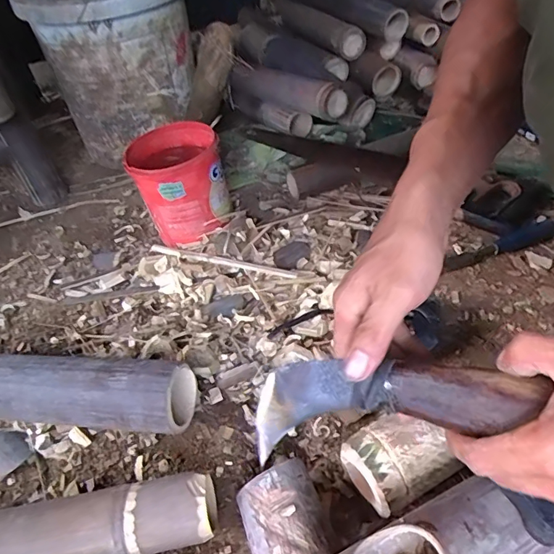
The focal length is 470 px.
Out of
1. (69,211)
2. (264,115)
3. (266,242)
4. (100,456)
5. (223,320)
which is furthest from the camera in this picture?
(264,115)

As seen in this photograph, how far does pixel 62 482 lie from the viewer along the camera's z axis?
1.619ft

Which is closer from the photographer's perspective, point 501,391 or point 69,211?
point 501,391

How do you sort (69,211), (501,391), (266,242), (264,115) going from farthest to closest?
(264,115) → (69,211) → (266,242) → (501,391)

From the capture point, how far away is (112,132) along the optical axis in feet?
2.872

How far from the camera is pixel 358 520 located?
1.464ft

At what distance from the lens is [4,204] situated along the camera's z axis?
0.893 meters

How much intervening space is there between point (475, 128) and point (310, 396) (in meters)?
0.224

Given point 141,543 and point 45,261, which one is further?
point 45,261

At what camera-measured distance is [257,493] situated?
0.416m

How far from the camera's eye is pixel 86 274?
729 millimetres

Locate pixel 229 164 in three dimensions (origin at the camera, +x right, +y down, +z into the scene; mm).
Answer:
(-91, -217, 902)

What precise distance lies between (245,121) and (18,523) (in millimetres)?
838

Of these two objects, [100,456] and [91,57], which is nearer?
[100,456]

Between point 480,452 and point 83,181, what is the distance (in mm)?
879

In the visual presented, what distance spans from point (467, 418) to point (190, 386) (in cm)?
29.9

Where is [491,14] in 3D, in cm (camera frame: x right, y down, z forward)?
(15.6, -19.1, 34.1)

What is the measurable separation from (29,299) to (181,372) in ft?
1.190

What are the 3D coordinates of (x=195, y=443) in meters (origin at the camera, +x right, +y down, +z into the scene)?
(-0.089, 0.182, 0.513)

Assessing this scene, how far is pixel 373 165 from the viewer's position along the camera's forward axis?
782mm

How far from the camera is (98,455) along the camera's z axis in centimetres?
51.2

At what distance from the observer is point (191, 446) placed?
511mm

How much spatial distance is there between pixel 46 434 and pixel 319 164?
57.2 centimetres
